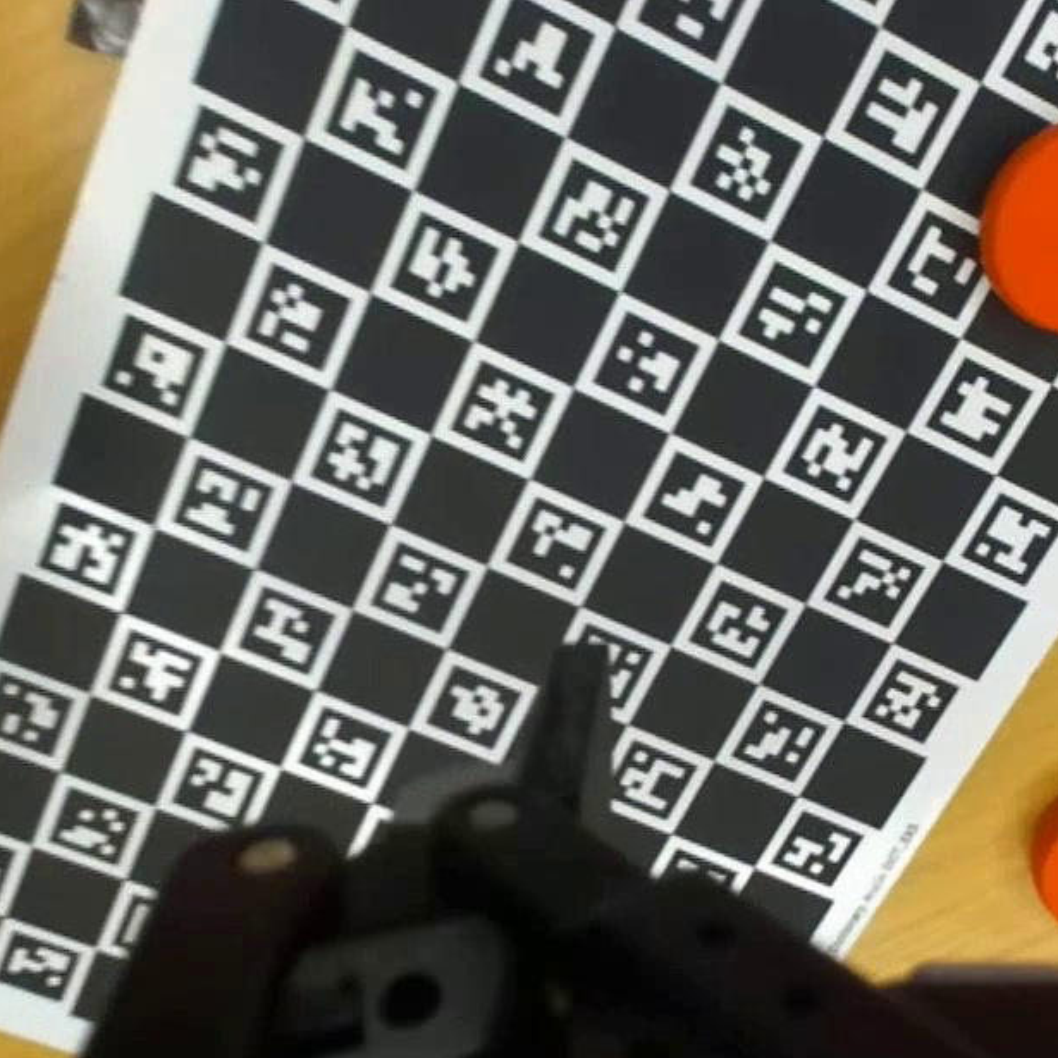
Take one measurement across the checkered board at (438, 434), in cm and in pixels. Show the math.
True size: about 19.9 cm
Opposite edges: (47, 305), (1053, 638)
Size in the image = sqrt((1053 - 47)^2 + (638 - 305)^2) = 1060 px
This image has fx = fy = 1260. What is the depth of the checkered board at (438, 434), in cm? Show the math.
Depth = focal length * true size / size in the image = 1260 * 19.9 / 1060 = 23.7 cm
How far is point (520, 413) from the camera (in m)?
0.23
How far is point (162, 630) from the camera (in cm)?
24.8
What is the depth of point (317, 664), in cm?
25.2
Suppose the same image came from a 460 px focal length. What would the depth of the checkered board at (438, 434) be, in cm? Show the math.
Depth = focal length * true size / size in the image = 460 * 19.9 / 1060 = 8.6 cm
